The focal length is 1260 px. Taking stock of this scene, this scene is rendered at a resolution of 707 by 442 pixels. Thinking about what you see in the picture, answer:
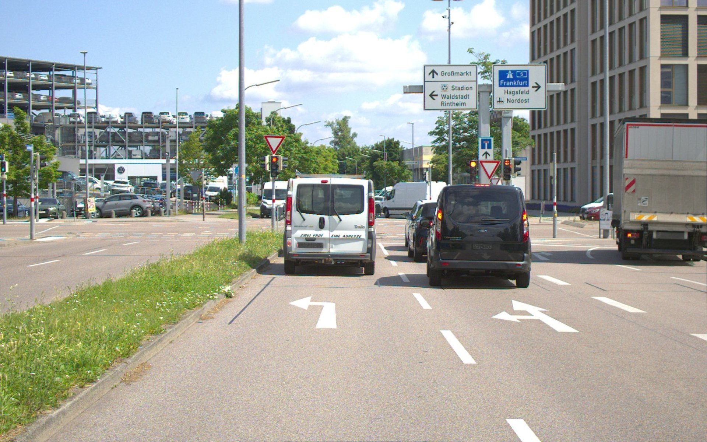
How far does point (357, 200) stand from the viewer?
89.4 ft

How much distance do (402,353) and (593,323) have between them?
4.55m

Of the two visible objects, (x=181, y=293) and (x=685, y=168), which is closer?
(x=181, y=293)

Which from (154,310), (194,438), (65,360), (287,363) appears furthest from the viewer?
(154,310)

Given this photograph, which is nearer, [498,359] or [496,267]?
[498,359]

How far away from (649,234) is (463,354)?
23518 millimetres

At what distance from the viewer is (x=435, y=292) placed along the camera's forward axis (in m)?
21.3

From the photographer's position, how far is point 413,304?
1869 cm

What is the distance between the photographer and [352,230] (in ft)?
82.2

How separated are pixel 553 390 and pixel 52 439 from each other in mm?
4365

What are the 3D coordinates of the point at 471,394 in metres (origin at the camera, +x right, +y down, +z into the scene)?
(0.96, 1.40, 10.00)

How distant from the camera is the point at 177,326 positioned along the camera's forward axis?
44.7 feet

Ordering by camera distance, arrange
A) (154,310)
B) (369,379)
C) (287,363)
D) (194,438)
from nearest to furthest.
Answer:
(194,438) → (369,379) → (287,363) → (154,310)

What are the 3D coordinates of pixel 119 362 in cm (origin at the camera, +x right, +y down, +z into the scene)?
(-189, 118, 1029)

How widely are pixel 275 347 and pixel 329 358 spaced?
111cm

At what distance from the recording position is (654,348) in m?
13.4

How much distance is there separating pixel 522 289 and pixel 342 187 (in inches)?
178

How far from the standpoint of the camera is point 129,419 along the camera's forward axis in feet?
28.4

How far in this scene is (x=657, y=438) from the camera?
8.13 m

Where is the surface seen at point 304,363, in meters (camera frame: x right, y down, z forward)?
(-0.44, 1.35, 11.71)

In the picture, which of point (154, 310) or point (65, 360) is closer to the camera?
point (65, 360)

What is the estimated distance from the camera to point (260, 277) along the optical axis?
76.8ft

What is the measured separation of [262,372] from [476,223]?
38.1 feet
